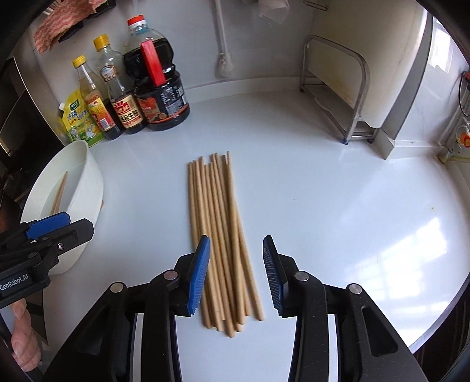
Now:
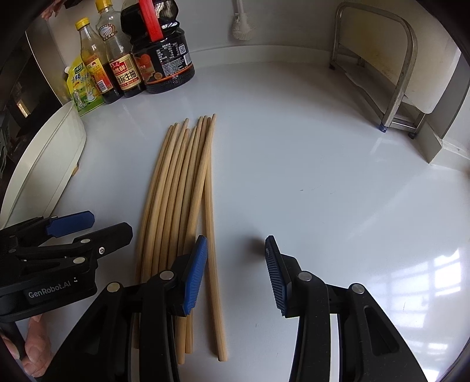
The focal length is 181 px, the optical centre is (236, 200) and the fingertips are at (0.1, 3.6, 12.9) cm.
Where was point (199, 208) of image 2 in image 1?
[237, 230]
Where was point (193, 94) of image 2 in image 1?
[192, 131]
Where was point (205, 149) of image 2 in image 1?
[230, 182]
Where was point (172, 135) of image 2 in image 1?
[196, 172]
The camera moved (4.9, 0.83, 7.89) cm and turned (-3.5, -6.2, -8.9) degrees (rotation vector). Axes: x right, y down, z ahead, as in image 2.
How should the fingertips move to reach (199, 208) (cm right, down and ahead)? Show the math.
Same point in image 1: (237, 230)
Lens distortion: small
Corrected for the turn = (237, 230) rotated by (3.5, 6.2, 8.9) degrees = (253, 220)
Shift in x = 253 − 199 = 54 px
Pixels from centre = 253 − 236 = 17 px
Depth = (focal length × move right − pixels from centre × move ahead) / shift = (181 × 4.9 − 17 × 7.89) / 54 = (886.9 − 134.13) / 54 = 752.77 / 54 = 13.9 cm
Right of the camera = (x − centre x) × depth / focal length = (199 − 236) × 13.9 / 181 = -2.8 cm
Down from the camera = (y − centre y) × depth / focal length = (208 − 200) × 13.9 / 181 = 0.6 cm
Offset = (right, down, depth) − fingertips = (-2.8, 0.6, 13.9) − (0.1, 3.6, 12.9) = (-2.9, -3.0, 1.0) cm
Between the fingers? no
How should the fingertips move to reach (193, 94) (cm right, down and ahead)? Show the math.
Same point in image 1: (192, 131)
Lens distortion: too large to triangulate
Depth by eye ≈ 24.2 cm
Right of the camera ≈ -6.6 cm
Down from the camera ≈ -16.5 cm
Offset = (right, down, depth) − fingertips = (-6.6, -16.5, 24.2) − (0.1, 3.6, 12.9) = (-6.7, -20.1, 11.3) cm
Between the fingers? no
